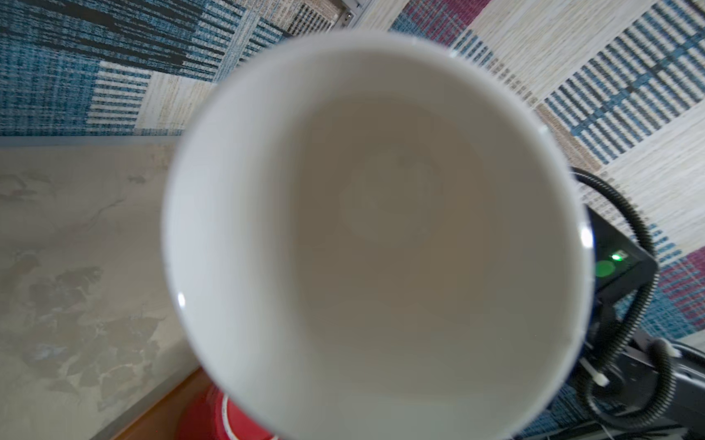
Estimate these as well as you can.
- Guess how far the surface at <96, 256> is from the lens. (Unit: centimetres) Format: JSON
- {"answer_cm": 32.9}
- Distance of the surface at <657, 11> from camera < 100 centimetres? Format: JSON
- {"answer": true}
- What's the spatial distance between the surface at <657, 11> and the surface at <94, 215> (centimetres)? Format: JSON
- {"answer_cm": 88.2}
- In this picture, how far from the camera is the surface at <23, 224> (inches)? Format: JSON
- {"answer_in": 11.7}
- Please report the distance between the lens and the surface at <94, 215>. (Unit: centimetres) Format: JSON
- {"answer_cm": 35.1}
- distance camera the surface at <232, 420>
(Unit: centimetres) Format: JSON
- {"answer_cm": 25.2}
